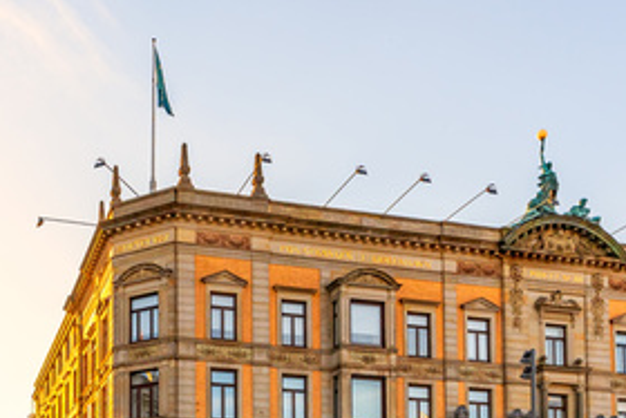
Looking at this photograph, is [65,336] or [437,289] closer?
[437,289]

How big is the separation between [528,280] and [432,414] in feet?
24.7

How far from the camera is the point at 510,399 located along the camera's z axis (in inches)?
2209

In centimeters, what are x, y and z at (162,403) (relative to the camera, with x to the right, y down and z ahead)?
(-575, 743, 4996)

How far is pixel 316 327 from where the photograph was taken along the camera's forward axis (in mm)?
53468

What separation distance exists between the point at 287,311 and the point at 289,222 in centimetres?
359

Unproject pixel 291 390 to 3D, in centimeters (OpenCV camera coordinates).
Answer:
(-84, 721, 5247)

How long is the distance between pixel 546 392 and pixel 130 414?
58.3 feet

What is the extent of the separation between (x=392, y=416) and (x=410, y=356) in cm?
290

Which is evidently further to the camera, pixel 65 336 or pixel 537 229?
pixel 65 336

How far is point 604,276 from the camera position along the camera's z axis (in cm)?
5931

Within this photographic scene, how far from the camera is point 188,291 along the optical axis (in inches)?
2008

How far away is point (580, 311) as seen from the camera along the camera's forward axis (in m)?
58.3

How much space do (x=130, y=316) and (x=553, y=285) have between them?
61.2 ft

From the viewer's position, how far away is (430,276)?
184 ft

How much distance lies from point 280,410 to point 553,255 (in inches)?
568

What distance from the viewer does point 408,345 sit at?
180 ft

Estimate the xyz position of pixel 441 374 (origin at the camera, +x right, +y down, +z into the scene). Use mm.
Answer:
(5287, 6855, 55083)

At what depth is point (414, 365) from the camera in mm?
54687

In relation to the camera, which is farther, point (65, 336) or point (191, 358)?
point (65, 336)

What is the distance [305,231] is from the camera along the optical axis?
176ft
